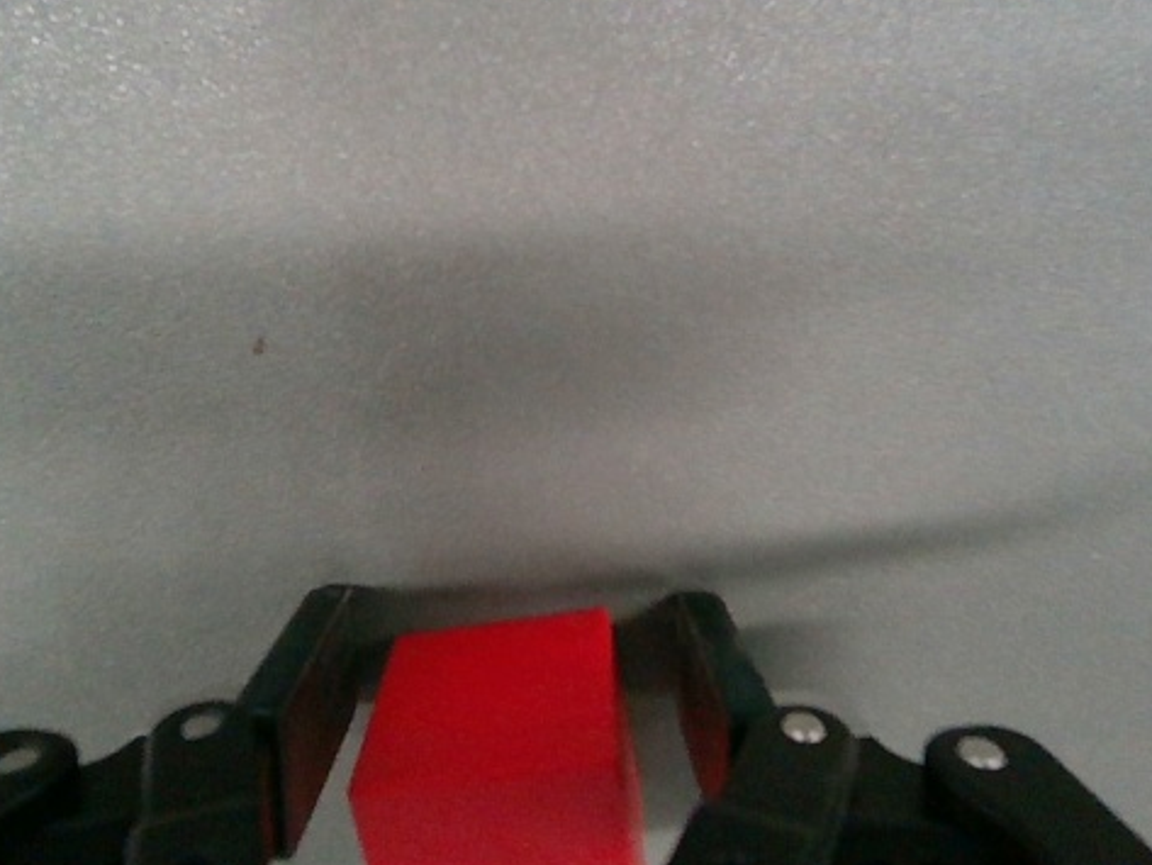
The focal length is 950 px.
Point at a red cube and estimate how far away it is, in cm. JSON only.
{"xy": [493, 788], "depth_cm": 11.3}
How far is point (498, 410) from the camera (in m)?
0.141
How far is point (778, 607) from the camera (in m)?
0.147
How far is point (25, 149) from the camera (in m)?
0.133
